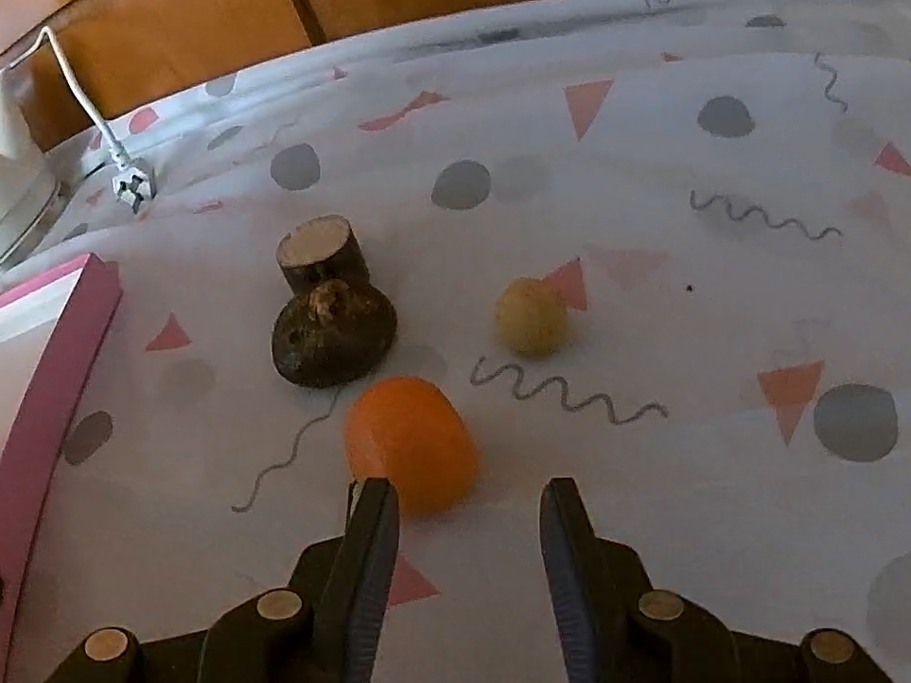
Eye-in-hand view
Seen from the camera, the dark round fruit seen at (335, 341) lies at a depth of 19.8 cm.
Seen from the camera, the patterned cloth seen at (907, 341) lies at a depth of 15.9 cm.
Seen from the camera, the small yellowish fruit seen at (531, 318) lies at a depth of 18.8 cm.
